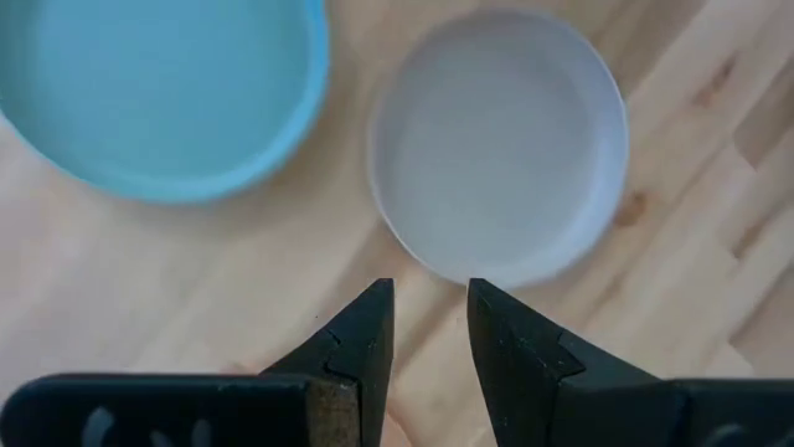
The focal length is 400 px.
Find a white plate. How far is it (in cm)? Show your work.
Position in the image: (500, 129)
Endpoints: (371, 133), (627, 161)
Apparent size = √((627 − 371)² + (161 − 133)²) = 258 px
Actual size ≈ 18.7 cm
Depth = focal length × actual size ÷ apparent size = 400 × 18.7 ÷ 258 = 29.0 cm
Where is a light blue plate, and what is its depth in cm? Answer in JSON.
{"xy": [164, 91], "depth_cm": 24.2}
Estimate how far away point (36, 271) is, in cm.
24.3
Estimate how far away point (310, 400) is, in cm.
3.5
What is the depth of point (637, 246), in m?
0.323
